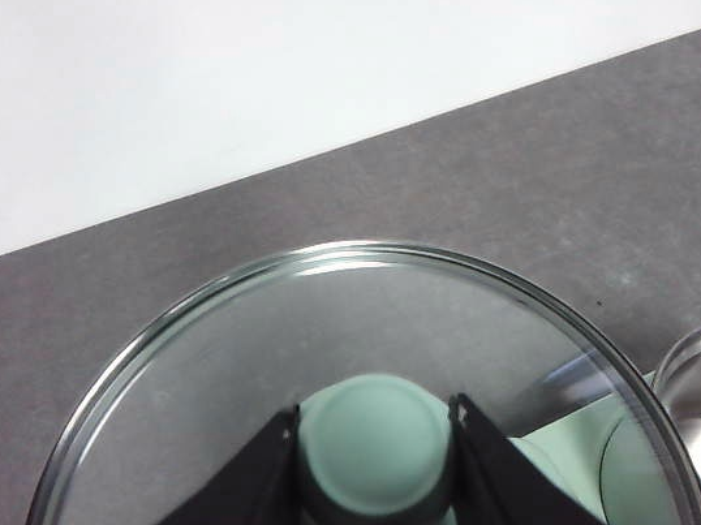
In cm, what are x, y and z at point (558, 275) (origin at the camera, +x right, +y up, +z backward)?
(18.6, -1.2, -52.2)

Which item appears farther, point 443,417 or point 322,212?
point 322,212

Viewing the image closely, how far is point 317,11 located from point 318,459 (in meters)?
0.486

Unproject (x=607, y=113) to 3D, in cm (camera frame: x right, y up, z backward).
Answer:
(29.1, 16.8, -66.4)

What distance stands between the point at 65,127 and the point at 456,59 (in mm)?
381

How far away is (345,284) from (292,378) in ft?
0.106

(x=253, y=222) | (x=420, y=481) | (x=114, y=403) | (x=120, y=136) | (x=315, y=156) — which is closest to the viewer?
(x=420, y=481)

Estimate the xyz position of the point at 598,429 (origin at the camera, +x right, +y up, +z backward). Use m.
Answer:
(0.153, -0.103, -0.358)

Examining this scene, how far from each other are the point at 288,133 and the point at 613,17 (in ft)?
1.345

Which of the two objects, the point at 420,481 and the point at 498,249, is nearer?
the point at 420,481

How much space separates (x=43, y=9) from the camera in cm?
42.8

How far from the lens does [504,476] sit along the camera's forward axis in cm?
8.6

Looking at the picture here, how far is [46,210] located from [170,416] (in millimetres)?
454

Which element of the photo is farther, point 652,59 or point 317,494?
point 652,59

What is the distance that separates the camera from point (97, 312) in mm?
510

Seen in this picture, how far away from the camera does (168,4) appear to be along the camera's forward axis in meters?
0.462

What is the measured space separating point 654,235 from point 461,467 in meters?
0.525

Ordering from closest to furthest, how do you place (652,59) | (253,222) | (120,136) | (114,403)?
(114,403) → (120,136) → (253,222) → (652,59)

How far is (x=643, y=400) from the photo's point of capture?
15.6 cm

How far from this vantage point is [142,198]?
579 millimetres

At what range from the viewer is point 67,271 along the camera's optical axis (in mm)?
540

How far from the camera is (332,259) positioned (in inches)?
7.10

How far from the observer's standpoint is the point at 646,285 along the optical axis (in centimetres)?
51.2
